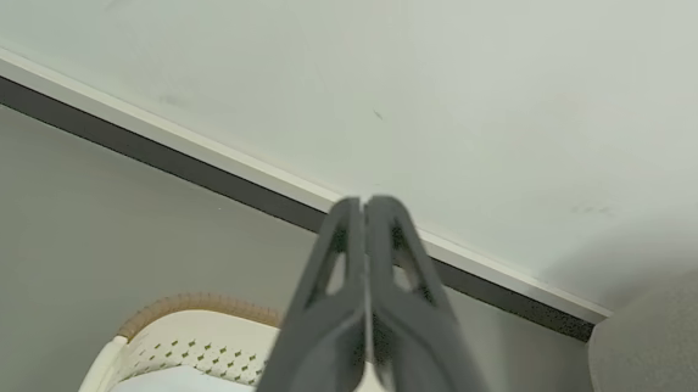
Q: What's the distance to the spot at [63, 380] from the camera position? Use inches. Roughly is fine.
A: The depth is 20 in.
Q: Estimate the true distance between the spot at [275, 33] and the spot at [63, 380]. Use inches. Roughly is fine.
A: roughly 15 in
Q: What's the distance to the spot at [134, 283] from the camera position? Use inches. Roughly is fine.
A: 24 in from the camera.
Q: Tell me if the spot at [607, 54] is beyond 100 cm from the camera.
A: Nope.
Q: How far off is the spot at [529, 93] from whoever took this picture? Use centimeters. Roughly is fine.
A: Its depth is about 61 cm.
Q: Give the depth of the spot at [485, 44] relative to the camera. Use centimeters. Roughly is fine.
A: Approximately 58 cm.
